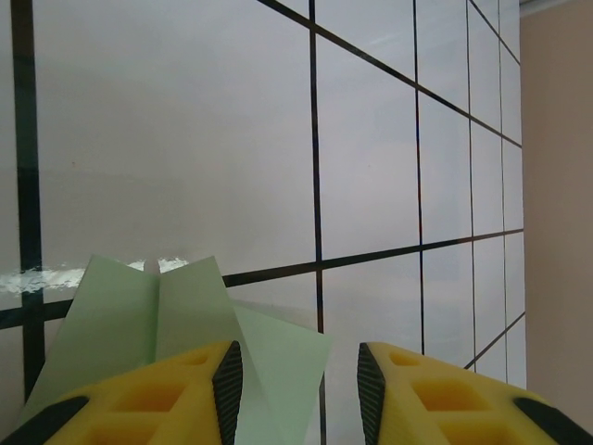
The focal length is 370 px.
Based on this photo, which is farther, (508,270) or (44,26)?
(508,270)

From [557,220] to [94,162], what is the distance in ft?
1.837

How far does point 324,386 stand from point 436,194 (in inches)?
5.97

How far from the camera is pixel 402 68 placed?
21.2 cm

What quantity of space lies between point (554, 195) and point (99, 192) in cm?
55.8

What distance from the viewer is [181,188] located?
10.8 cm

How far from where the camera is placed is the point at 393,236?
201mm

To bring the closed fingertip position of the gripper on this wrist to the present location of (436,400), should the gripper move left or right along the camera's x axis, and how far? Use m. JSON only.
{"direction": "right", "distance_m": 0.026}

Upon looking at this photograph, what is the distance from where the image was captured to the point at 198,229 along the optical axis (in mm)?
112

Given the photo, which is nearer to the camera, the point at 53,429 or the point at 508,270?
the point at 53,429

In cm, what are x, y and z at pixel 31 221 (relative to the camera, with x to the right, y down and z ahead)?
(-5.8, -0.1, 8.0)

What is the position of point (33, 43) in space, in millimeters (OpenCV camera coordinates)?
(-58, -41, 81)

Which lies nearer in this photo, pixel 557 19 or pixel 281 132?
pixel 281 132

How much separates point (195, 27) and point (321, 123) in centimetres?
6.4

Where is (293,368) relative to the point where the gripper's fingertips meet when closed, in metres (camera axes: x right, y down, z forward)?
(-0.002, 0.021, 0.047)

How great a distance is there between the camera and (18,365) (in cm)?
7.8

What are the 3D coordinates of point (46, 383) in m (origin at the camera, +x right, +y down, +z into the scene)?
(-0.056, 0.036, 0.082)

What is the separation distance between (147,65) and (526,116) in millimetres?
552

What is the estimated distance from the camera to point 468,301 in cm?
29.0

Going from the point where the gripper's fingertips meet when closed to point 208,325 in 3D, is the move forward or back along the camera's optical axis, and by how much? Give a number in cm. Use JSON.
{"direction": "forward", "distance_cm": 1.8}

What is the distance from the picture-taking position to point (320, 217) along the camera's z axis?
15.5 centimetres

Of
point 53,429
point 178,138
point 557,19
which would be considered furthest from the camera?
point 557,19

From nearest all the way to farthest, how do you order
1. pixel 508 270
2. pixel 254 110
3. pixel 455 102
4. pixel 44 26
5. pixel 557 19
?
pixel 44 26 → pixel 254 110 → pixel 455 102 → pixel 508 270 → pixel 557 19

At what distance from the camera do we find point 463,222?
0.284m

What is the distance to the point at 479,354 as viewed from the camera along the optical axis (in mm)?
311

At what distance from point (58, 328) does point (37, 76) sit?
0.189ft

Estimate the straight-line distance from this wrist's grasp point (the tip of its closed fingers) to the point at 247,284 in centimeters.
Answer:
3.9
